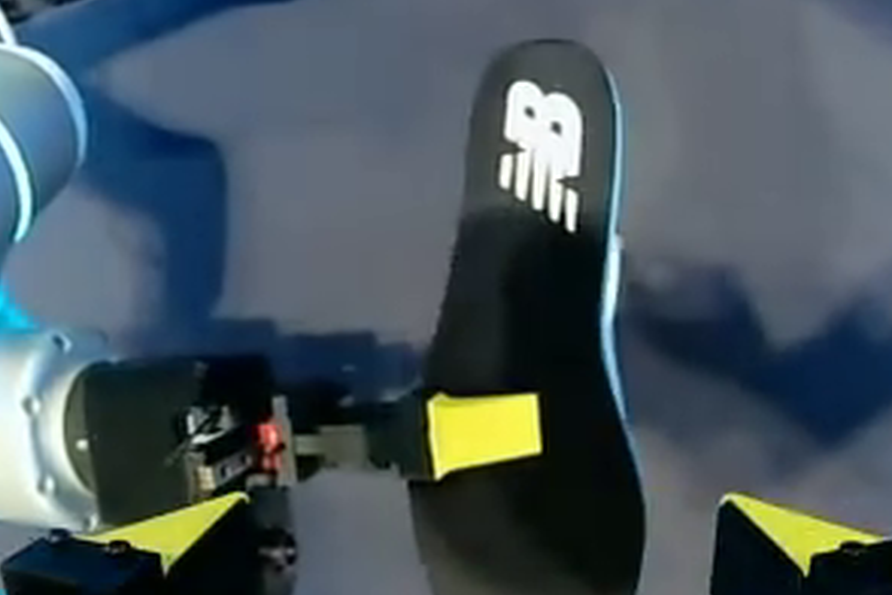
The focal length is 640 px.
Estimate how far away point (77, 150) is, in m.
0.31
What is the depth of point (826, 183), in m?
0.45
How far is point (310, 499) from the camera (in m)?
0.50
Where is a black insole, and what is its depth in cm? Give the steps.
Pixel: (532, 544)
Opposite edges: (426, 367), (608, 367)
Apparent span = 608 − 426 = 182 px
True span ≈ 6.5 cm
Depth = focal length × true span ÷ apparent span = 640 × 6.5 ÷ 182 = 22.9 cm
